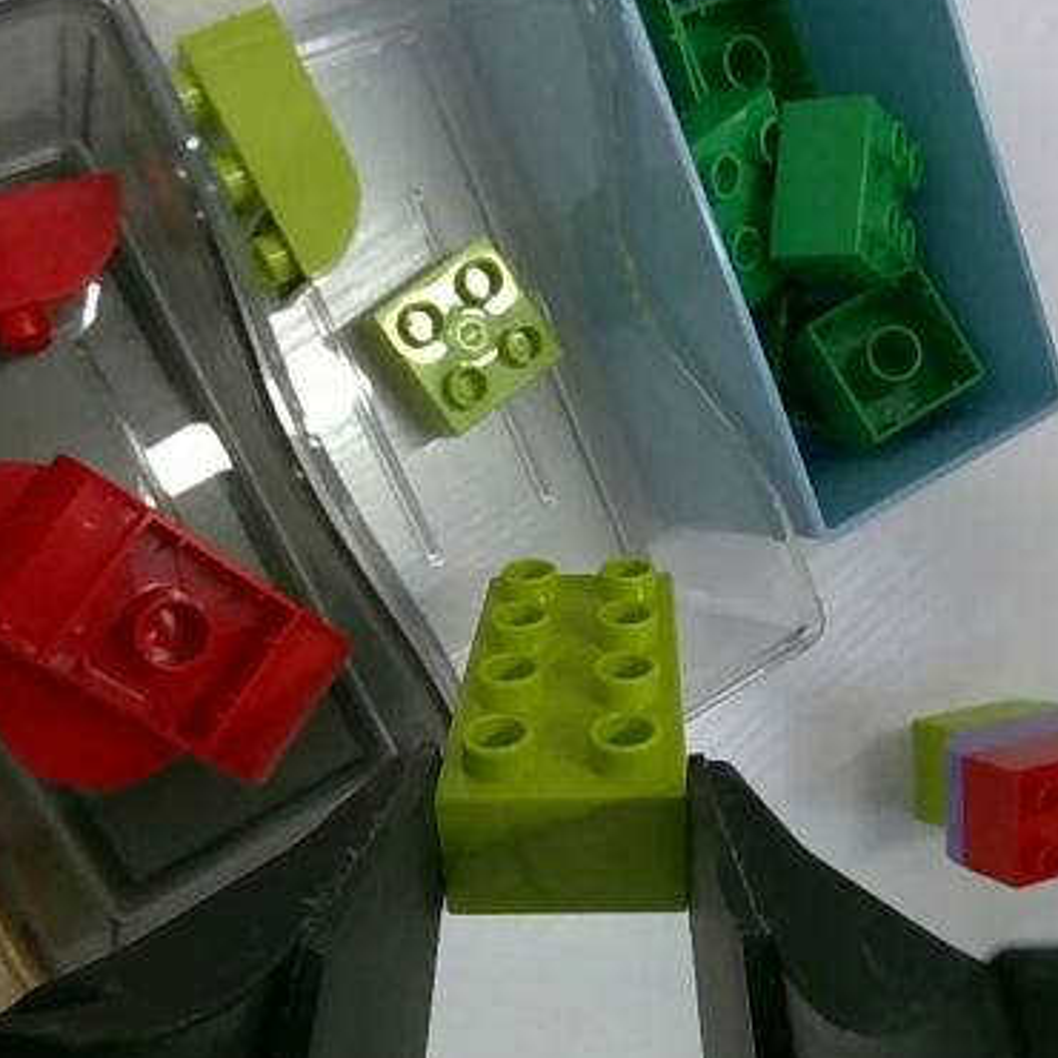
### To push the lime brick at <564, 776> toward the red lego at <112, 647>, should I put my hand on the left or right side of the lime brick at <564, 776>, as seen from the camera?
Right

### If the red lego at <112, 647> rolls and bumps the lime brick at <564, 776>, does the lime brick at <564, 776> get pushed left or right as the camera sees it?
Right

